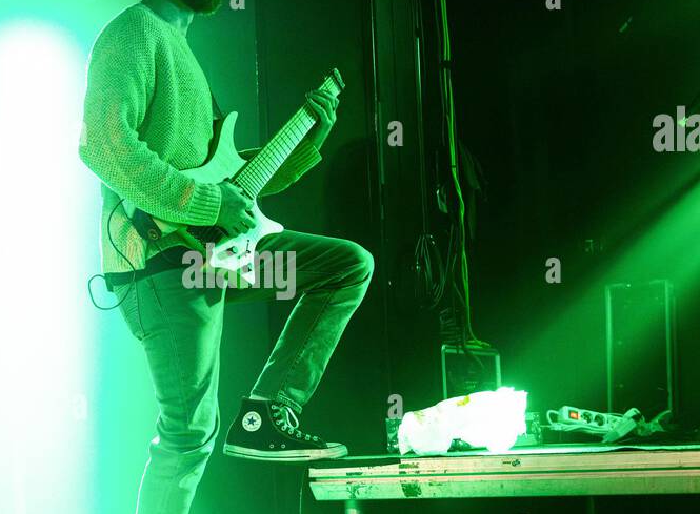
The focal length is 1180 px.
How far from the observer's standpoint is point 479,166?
6.15 m

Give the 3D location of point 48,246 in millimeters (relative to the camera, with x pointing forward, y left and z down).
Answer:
(7438, 1920, -70)

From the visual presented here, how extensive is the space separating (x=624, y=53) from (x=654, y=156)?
0.59 metres

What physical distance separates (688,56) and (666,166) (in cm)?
63

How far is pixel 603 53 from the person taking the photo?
660 centimetres

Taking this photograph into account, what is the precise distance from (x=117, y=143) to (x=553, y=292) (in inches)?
141

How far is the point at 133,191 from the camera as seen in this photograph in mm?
3223

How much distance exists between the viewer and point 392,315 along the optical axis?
458 cm

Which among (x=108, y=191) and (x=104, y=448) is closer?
(x=108, y=191)

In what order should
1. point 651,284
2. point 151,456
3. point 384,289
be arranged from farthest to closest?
point 651,284 > point 384,289 > point 151,456

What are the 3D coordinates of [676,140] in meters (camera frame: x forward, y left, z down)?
(6.44, -1.70, -0.61)

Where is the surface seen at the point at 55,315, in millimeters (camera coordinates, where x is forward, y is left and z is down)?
(7154, 1812, 360)

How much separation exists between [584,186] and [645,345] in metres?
0.94

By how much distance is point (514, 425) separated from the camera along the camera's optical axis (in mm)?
3752

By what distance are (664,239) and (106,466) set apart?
337 centimetres

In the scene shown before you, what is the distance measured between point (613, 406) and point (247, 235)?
314cm

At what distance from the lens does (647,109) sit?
6.52 metres

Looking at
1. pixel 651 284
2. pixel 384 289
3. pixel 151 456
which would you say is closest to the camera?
pixel 151 456

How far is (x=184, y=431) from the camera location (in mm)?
3255

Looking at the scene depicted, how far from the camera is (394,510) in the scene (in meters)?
4.07

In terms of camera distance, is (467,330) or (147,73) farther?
(467,330)

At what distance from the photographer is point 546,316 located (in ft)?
20.7

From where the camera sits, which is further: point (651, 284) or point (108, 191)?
point (651, 284)
